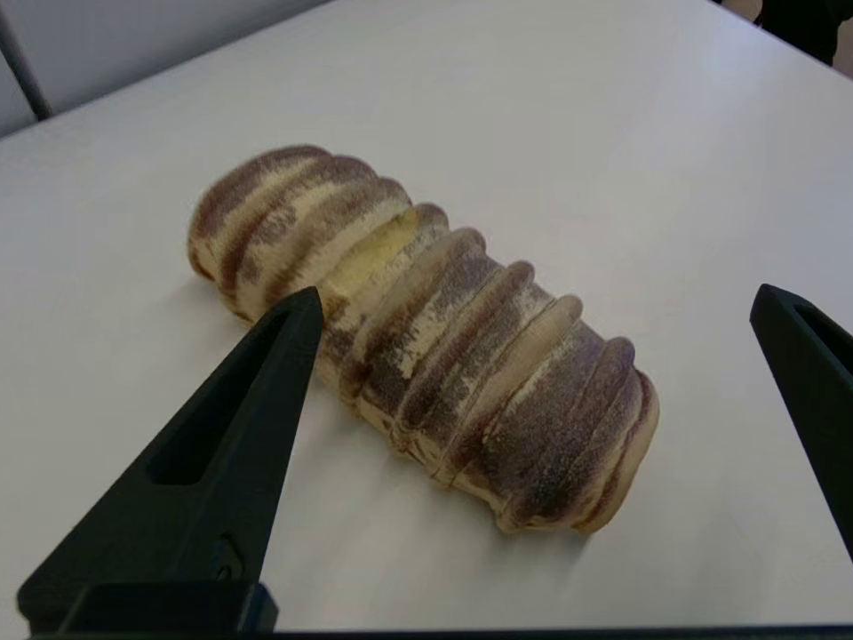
- how long the long bread is? No need to be exact.
- Lengthwise, the long bread comes in at around 150 mm.
- The long bread — how wide is it in reality? No need to be exact.
- Side to side, the width of the long bread is about 60 mm.
- Which of these is closer to the viewer: the long bread or the white table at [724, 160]?
- Out of the long bread and the white table, closest to the camera is the long bread.
